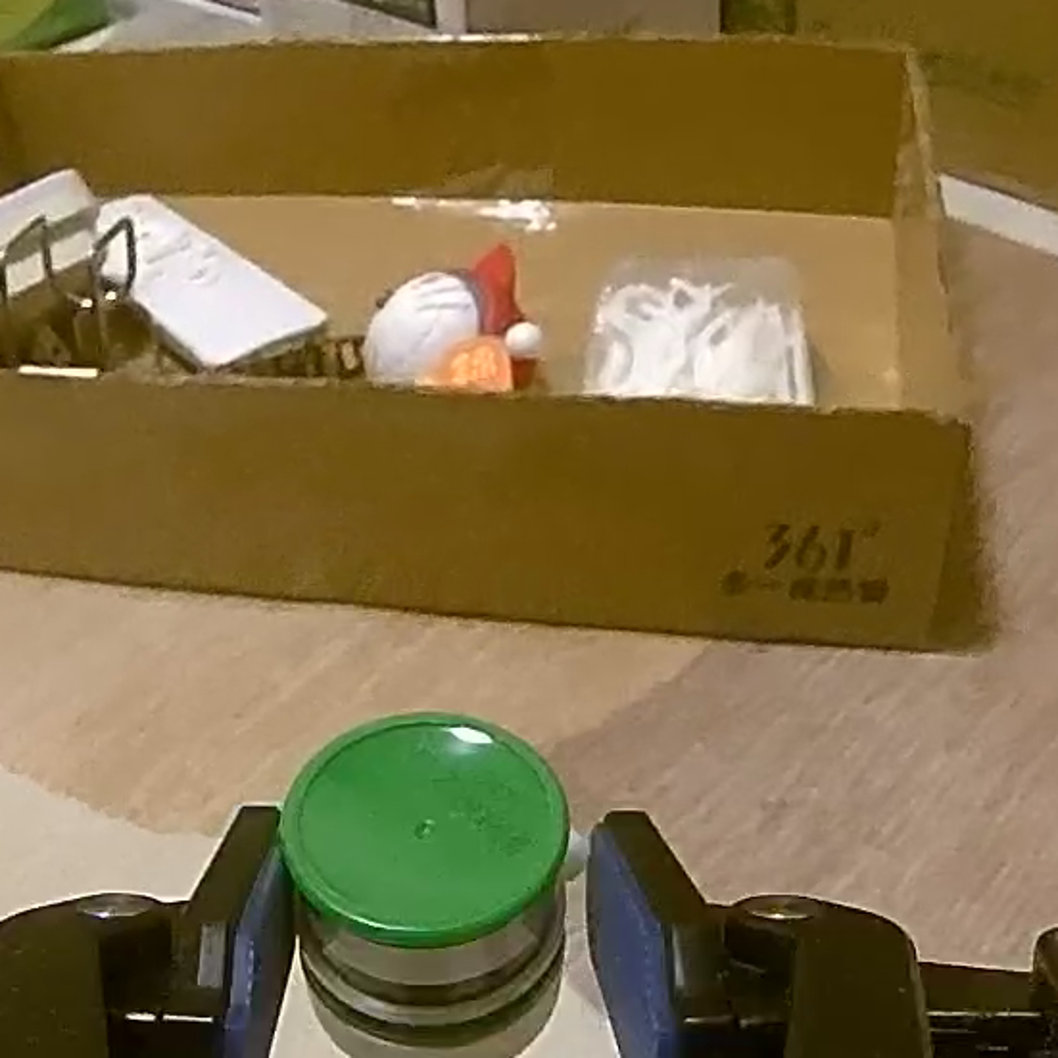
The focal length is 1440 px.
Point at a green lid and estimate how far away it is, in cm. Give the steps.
Position in the image: (429, 832)
Opposite edges: (281, 831), (567, 831)
Apparent size = 567 - 281 = 286 px
Real size ≈ 2.7 cm
Depth = focal length · real size / apparent size = 1440 · 2.7 / 286 = 13.6 cm
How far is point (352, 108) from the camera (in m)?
0.50
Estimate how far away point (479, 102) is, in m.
0.48
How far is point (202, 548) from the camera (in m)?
0.35
